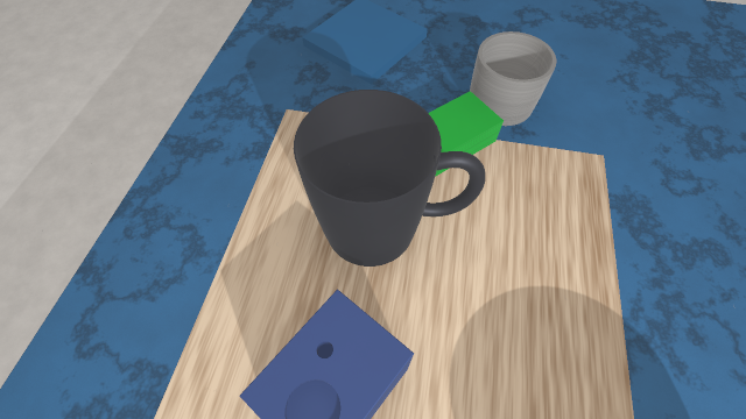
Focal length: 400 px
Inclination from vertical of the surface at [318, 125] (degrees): 2
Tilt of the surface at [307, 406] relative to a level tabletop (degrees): 0
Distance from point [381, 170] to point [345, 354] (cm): 14
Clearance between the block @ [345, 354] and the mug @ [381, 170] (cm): 3
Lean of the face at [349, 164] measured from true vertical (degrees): 5
